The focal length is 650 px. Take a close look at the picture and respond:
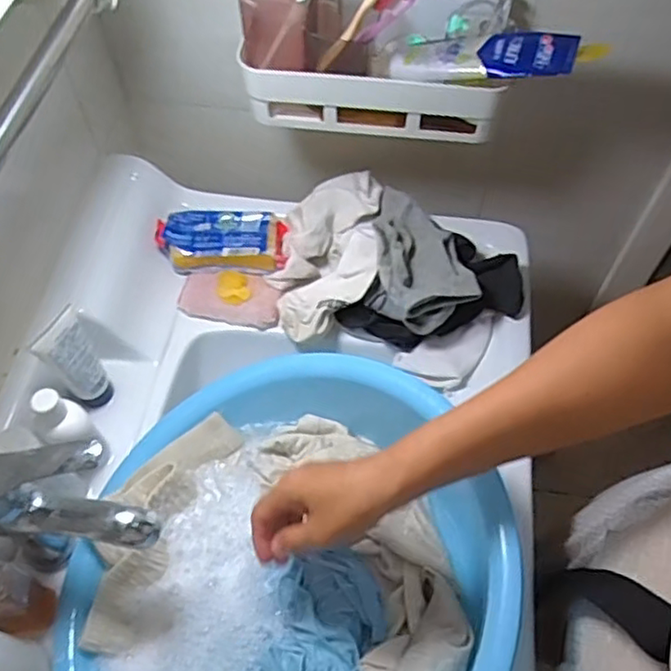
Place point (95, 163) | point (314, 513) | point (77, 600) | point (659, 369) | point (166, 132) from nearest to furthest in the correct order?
point (659, 369) → point (314, 513) → point (77, 600) → point (95, 163) → point (166, 132)

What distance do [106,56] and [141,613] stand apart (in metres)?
0.581

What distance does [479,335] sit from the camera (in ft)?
2.248

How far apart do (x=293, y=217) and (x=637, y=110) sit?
0.386 m

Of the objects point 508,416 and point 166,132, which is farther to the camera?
point 166,132

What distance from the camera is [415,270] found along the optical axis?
2.184 ft

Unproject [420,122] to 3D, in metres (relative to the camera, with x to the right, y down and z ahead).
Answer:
(0.082, -0.206, 0.629)

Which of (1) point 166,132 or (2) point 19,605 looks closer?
(2) point 19,605

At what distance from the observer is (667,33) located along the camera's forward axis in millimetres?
695

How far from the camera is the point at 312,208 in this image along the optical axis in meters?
0.740

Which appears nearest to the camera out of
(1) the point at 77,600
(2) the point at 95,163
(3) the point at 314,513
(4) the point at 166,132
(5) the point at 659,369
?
(5) the point at 659,369

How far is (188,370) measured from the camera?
0.708m

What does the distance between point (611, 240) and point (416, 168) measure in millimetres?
295

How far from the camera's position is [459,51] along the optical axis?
0.591m

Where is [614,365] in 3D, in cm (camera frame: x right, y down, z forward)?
(16.6, 1.8, 38.7)

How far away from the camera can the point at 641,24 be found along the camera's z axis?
68.5 cm

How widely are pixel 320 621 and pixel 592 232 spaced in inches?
24.49

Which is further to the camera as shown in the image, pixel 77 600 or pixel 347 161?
pixel 347 161

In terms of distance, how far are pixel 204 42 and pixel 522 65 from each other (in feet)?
1.115

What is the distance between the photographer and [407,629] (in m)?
0.528

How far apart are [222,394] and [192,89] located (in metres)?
0.376

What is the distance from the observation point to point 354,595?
0.534 m

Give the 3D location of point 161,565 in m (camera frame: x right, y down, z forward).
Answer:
(-0.150, 0.197, 0.560)
